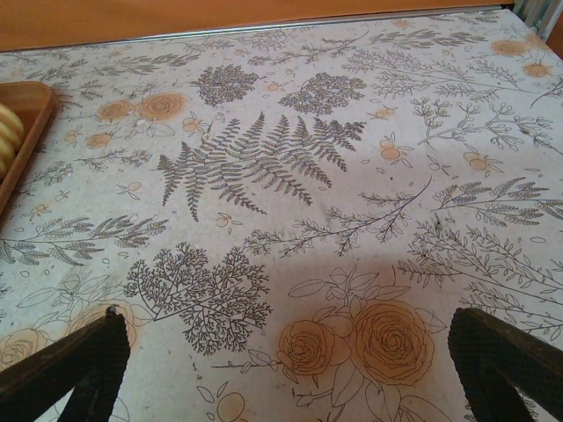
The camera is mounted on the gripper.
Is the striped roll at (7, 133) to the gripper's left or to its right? Left.
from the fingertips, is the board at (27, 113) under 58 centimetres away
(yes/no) Yes.
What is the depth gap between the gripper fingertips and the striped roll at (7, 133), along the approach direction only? Approximately 0.167 metres.
